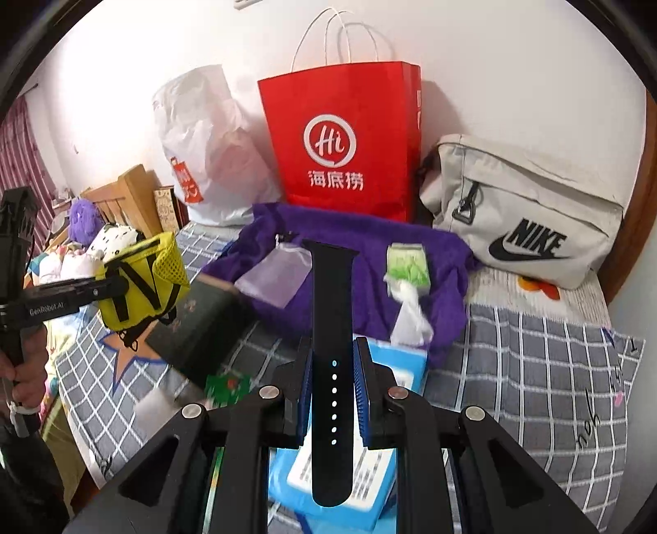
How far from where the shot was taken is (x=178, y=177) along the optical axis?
0.398 meters

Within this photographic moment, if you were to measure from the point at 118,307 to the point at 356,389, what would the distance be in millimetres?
228

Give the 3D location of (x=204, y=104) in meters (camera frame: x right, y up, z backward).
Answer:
(-0.206, 0.279, -0.292)

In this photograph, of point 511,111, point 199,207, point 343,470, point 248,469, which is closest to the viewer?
point 248,469

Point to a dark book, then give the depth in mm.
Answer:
(201, 325), 241 mm

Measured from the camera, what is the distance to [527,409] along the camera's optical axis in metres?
0.181

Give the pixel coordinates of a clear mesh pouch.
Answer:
[275,271]

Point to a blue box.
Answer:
(369, 498)

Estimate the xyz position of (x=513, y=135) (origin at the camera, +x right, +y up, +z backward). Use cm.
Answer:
(30.1, 24.2, -29.3)

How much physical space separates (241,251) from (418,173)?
310mm

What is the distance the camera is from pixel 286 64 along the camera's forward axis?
1.154 feet

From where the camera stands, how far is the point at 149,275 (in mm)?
185

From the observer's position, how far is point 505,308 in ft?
0.899

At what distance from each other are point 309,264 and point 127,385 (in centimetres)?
33.1

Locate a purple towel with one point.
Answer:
(361, 247)

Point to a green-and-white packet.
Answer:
[407,267]

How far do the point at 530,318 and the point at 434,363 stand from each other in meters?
0.181

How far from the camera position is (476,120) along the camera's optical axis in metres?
0.309

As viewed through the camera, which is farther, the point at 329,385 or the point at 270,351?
the point at 270,351

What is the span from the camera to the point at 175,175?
42.3 centimetres

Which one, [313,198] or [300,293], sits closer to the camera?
[300,293]

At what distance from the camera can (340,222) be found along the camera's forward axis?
1.333 ft

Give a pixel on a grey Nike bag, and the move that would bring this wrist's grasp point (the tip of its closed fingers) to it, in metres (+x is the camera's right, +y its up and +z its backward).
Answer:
(526,214), offset (0.253, 0.123, -0.126)
